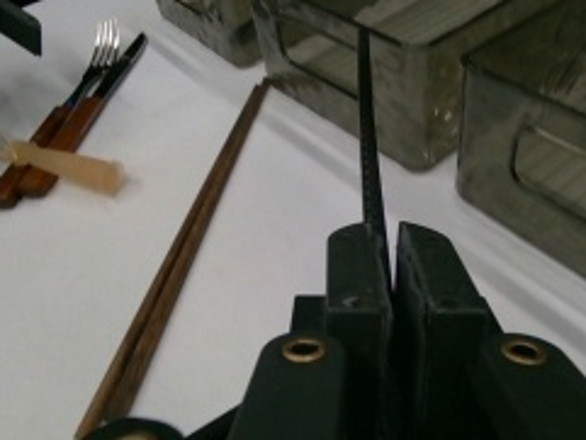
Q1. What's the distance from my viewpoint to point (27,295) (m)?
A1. 0.280 m.

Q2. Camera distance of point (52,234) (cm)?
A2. 31.0 cm.

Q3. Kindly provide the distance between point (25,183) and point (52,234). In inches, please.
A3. 1.8 in.

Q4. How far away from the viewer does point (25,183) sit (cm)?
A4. 33.2 cm.

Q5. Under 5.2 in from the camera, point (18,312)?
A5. No.

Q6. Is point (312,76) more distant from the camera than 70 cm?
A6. No.

